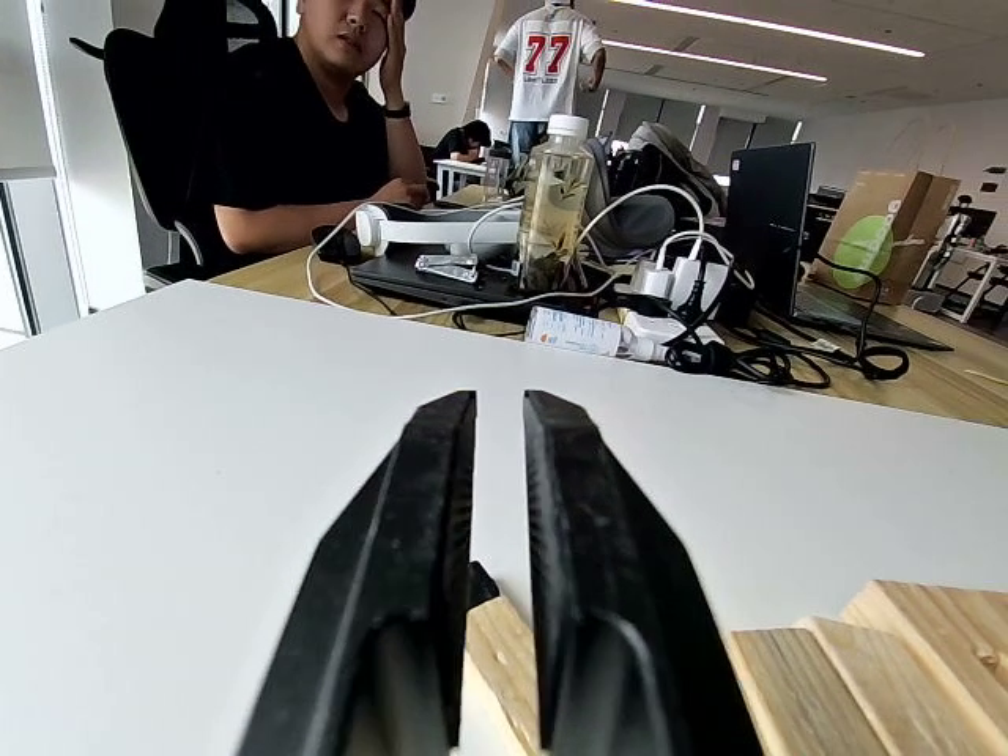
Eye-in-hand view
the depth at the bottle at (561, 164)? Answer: 493 millimetres.
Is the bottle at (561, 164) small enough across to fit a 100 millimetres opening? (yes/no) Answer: Yes.
